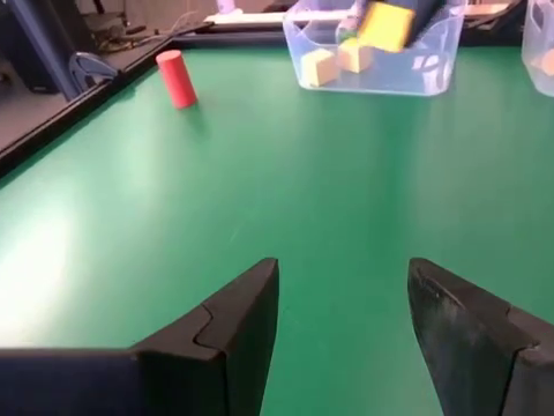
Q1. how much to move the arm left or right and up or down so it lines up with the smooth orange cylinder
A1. Left: 177 mm and up: 71 mm

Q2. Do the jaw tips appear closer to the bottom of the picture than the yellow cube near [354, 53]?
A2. Yes

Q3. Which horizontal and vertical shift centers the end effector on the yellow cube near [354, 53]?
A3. Right: 34 mm and up: 77 mm

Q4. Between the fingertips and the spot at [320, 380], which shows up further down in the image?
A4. The spot at [320, 380]

